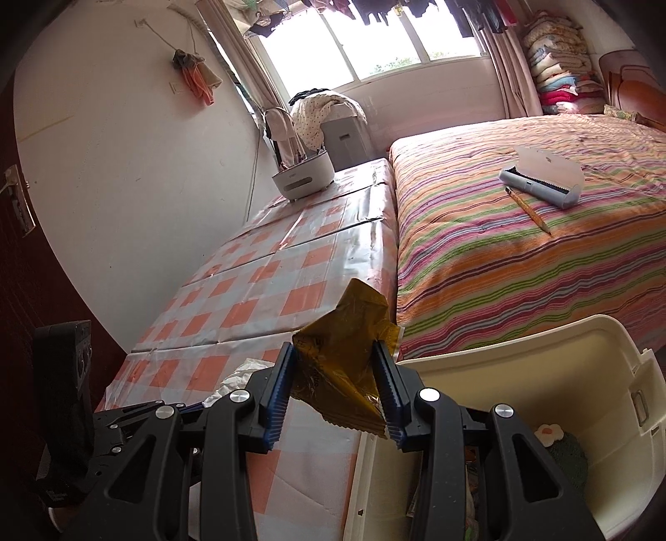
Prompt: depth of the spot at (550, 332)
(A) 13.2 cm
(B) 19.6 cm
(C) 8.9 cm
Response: A

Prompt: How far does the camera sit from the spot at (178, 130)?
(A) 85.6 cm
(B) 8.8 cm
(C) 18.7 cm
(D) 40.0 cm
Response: A

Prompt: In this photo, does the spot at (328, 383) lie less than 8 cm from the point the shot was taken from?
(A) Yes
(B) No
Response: B

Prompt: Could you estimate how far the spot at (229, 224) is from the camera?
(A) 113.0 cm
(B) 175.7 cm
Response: A

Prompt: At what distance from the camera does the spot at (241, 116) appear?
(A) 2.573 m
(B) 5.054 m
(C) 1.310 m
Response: C

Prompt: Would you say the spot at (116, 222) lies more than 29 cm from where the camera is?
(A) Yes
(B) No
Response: A

